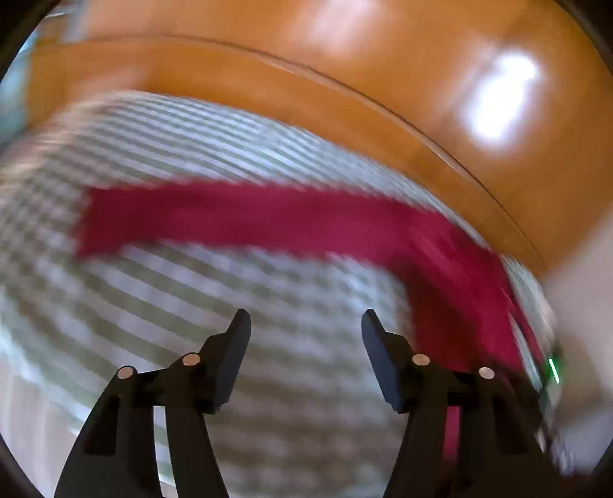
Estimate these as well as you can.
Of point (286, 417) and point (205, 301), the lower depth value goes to point (286, 417).
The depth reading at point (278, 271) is 22.1 centimetres.
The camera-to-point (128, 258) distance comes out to 15.5 centimetres.
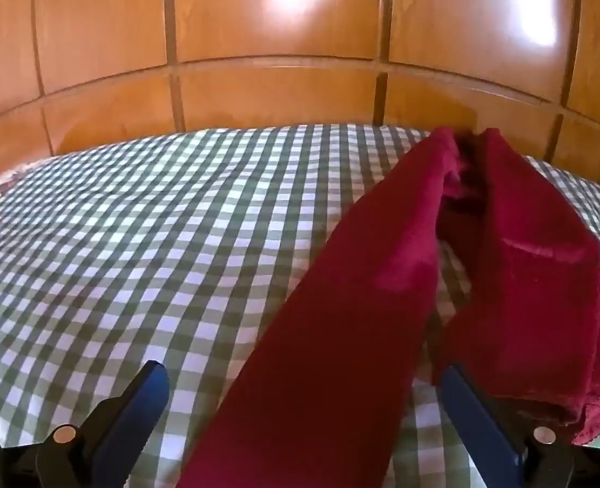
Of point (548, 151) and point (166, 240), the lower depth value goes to point (166, 240).
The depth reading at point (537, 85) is 43.7 centimetres.
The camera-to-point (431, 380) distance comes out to 16.8 centimetres.
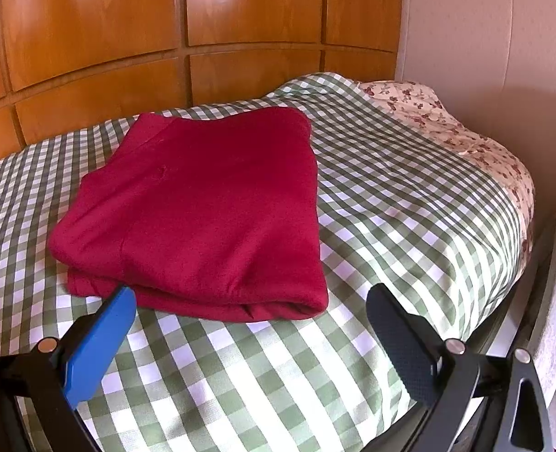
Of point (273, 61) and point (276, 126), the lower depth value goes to point (276, 126).
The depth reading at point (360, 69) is 75.7 centimetres.
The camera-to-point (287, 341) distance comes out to 18.1 centimetres.
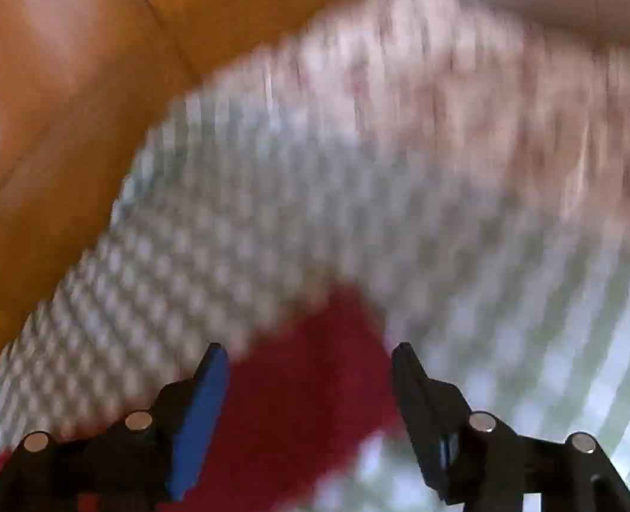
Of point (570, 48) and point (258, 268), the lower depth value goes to point (258, 268).
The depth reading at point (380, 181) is 26.8 centimetres.
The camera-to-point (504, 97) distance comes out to 28.4 centimetres.
